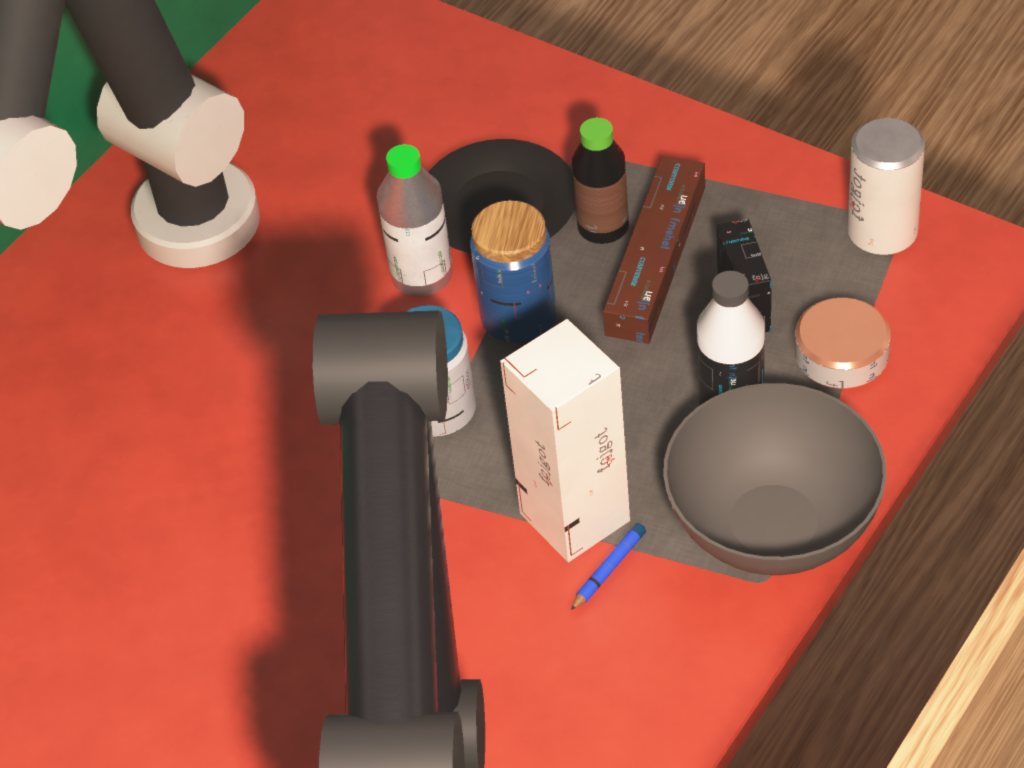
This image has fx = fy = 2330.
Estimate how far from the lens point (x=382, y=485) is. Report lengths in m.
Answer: 1.47
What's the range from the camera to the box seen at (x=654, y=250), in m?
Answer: 2.17
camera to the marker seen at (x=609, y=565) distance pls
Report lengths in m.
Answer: 1.98
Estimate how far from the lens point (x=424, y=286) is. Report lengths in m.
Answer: 2.20
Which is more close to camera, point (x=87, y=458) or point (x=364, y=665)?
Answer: point (x=364, y=665)
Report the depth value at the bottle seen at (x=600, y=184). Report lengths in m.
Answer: 2.17
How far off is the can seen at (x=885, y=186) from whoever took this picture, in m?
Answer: 2.12
